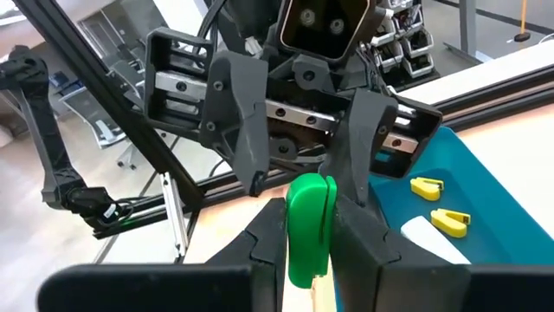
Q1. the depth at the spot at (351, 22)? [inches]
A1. 6.5 inches

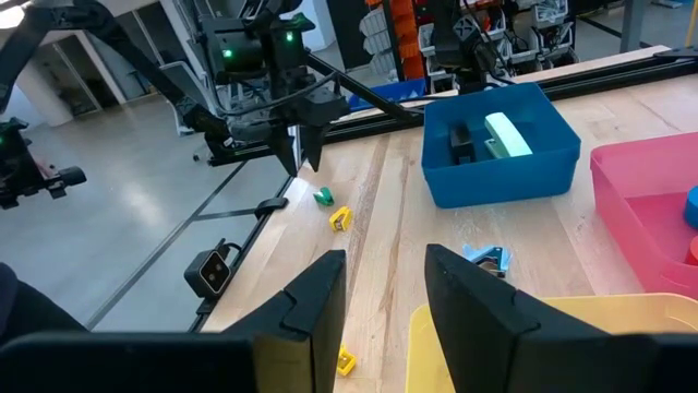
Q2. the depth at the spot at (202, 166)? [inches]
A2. 142.6 inches

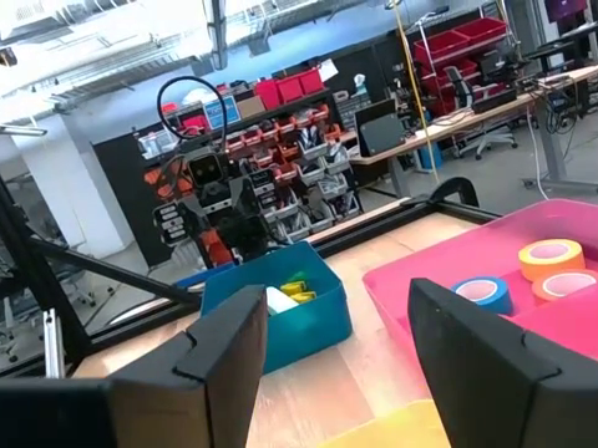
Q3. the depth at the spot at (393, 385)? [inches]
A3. 14.7 inches

